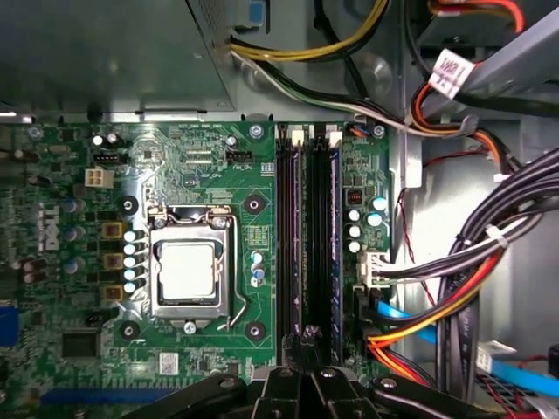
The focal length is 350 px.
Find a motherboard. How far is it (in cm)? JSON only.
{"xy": [168, 248], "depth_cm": 20.1}
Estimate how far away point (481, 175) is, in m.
0.224
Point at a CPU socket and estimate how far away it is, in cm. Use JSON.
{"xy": [190, 237], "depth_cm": 20.2}
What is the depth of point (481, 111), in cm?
20.3
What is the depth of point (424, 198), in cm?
22.2
